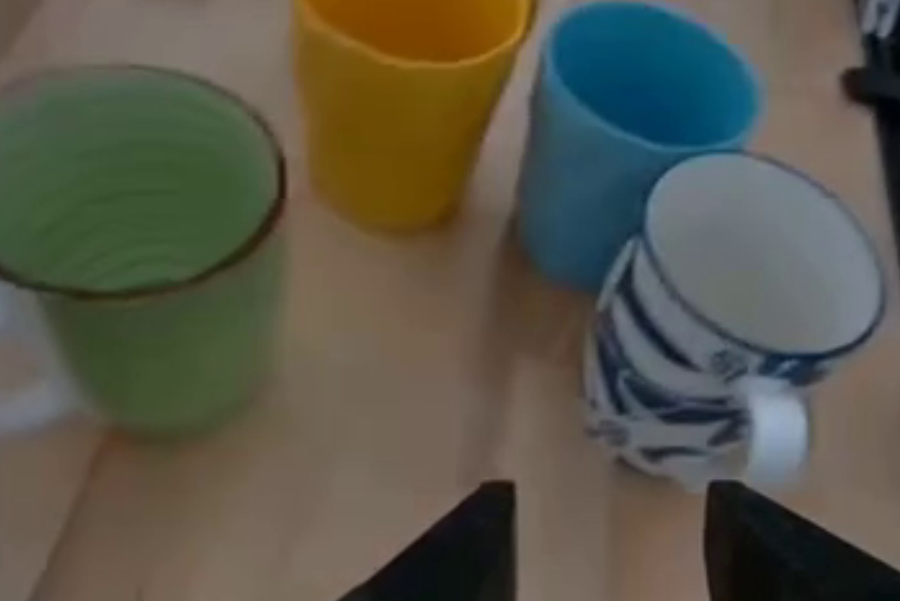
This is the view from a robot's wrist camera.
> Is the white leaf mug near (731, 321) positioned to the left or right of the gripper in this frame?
Right
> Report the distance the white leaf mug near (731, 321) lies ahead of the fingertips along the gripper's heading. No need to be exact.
16 cm
